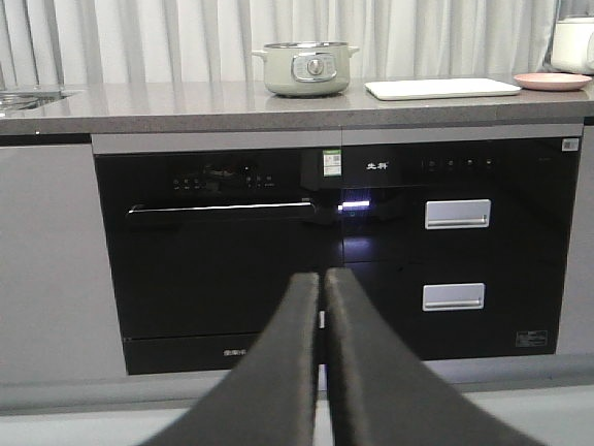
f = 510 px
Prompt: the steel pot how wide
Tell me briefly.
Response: About 0.4 ft across.

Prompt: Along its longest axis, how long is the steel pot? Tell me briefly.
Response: Somewhere around 0.7 ft.

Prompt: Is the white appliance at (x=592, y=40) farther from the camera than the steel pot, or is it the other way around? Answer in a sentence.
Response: The more distant is the white appliance.

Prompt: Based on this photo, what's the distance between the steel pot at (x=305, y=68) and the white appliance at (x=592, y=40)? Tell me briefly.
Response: About 3.0 ft, straight-line.

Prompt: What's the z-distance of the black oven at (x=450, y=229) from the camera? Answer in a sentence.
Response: That's 4.3 ft.

